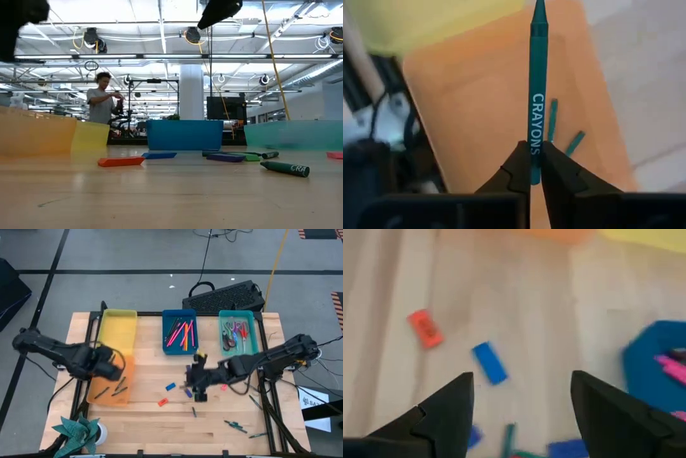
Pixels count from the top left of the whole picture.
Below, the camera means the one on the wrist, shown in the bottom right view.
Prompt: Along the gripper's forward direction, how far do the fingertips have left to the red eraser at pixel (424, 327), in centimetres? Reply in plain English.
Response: I'd say 19.7cm.

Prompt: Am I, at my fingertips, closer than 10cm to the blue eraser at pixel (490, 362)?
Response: No.

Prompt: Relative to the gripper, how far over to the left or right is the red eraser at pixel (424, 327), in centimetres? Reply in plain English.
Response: It's 9.1cm to the left.

